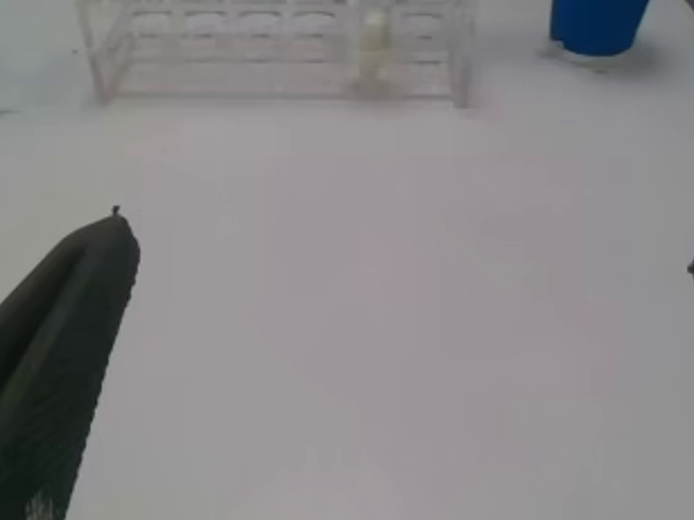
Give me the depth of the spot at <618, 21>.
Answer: 0.492m
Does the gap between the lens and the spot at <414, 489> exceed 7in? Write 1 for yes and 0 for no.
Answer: 1
